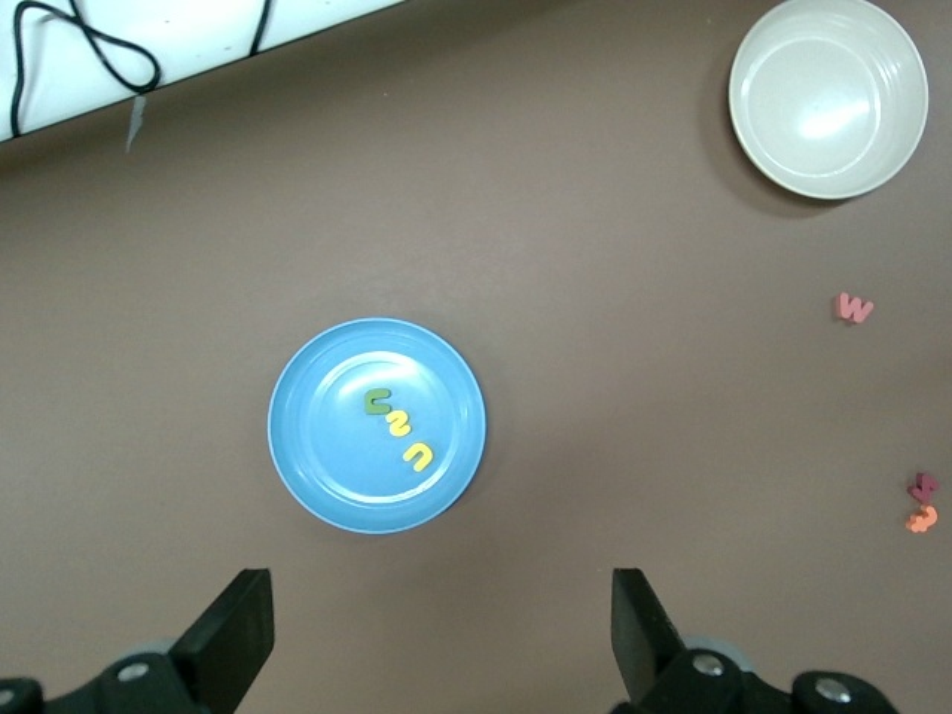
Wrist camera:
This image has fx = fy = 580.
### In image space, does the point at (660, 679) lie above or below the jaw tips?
below

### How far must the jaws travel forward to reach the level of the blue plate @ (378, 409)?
~384mm

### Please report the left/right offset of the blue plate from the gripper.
left: 87mm

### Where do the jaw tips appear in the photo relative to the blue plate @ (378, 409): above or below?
below

